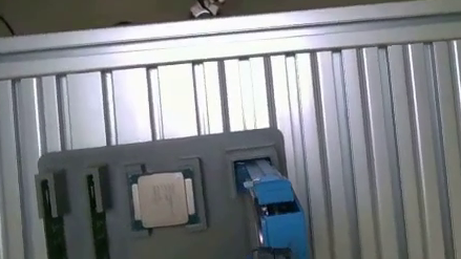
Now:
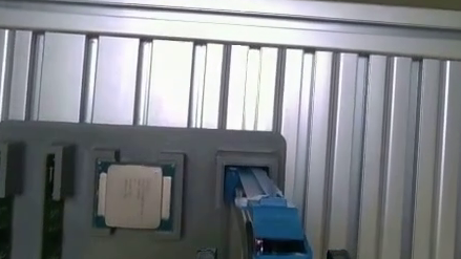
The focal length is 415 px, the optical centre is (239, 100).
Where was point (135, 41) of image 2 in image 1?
[143, 70]
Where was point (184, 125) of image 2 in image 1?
[195, 134]
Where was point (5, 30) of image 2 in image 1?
[33, 79]
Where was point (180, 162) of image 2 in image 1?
[196, 165]
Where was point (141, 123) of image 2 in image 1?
[158, 138]
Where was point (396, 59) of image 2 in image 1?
[364, 50]
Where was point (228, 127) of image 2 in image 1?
[232, 130]
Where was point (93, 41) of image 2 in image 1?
[107, 75]
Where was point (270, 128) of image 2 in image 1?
[267, 125]
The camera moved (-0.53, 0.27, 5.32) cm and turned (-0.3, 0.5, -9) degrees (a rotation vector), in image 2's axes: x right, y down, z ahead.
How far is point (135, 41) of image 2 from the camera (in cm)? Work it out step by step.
Match in image 1: (143, 70)
Lens distortion: small
Corrected for the turn = (143, 70) rotated by (0.3, -0.5, 9) degrees = (145, 53)
Parallax in y = 53 − 41 = 12 px
Pixels from centre = 53 − 100 = -47 px
Depth = (focal length × move down − pixels from centre × move ahead) ÷ parallax = (415 × 0.27 − (-47) × 5.32) ÷ 12 = (112.05 − (-250.04)) ÷ 12 = 362.09 ÷ 12 = 30.2 cm
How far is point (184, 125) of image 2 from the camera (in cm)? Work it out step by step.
Match in image 1: (195, 134)
Lens distortion: small
Corrected for the turn = (195, 134) rotated by (0.3, -0.5, 9) degrees = (187, 124)
Parallax in x = 187 − 184 = 3 px, too small to triangulate
Depth ≈ 29.7 cm
